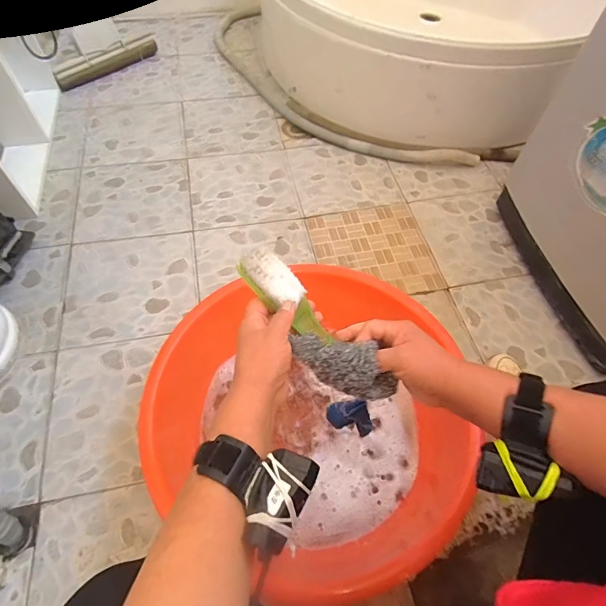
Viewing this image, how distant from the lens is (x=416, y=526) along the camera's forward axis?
684 mm

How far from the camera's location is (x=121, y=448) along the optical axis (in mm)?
721

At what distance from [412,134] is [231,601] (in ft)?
4.127

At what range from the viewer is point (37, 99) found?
1233 mm

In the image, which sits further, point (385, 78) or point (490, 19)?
point (490, 19)

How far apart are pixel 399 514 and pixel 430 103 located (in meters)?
1.053

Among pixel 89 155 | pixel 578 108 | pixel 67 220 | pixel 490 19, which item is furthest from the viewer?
pixel 490 19

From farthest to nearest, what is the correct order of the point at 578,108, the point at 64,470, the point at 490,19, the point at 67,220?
1. the point at 490,19
2. the point at 67,220
3. the point at 578,108
4. the point at 64,470

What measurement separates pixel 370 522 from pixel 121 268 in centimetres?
75.5

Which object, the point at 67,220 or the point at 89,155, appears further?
the point at 89,155

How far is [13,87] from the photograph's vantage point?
101.4 cm

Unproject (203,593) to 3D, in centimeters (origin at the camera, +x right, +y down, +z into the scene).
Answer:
(-6.5, 18.9, 25.4)

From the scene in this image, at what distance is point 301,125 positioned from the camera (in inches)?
49.79

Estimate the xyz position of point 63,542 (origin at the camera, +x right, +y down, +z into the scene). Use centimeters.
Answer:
(-38.8, 38.8, 63.5)

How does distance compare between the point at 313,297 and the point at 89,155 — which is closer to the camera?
the point at 313,297

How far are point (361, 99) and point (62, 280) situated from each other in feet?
3.199

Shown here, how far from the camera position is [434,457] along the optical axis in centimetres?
72.6

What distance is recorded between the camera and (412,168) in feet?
3.905

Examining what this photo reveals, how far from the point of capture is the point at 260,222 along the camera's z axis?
103.9 centimetres

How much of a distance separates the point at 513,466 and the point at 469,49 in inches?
41.67

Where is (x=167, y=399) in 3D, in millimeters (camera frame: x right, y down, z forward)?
(-211, 151, 614)

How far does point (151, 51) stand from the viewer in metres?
1.396

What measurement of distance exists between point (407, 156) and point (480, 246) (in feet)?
1.236
